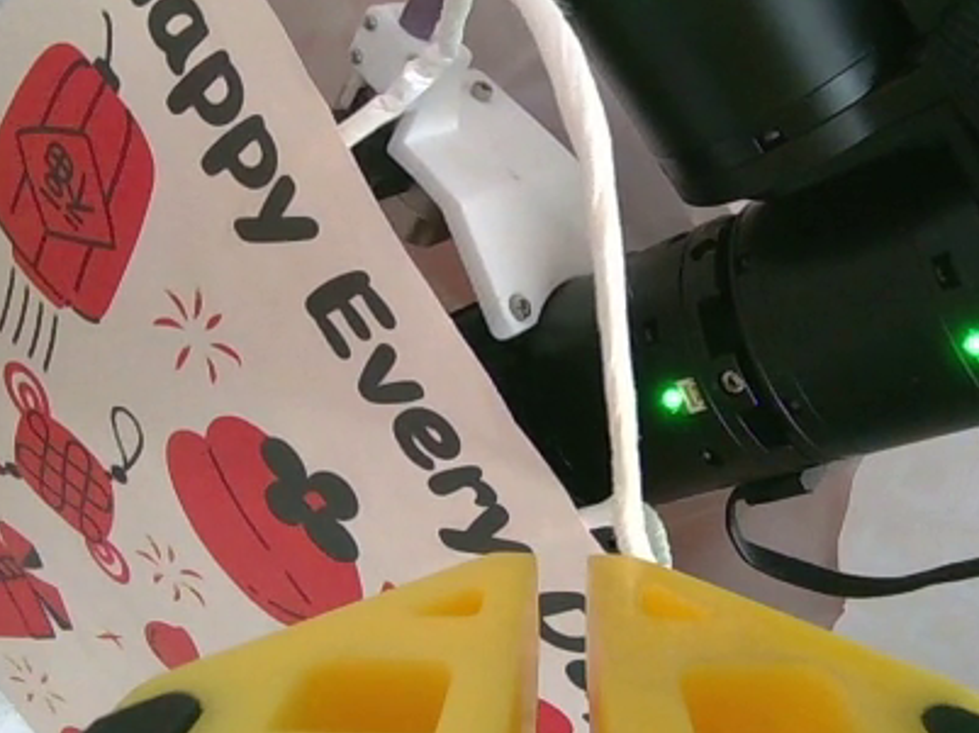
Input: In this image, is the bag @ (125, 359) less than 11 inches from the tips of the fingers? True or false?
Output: true
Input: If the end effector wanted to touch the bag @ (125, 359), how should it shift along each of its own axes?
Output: left: 3.7 inches, down: 1.4 inches and forward: 3.9 inches
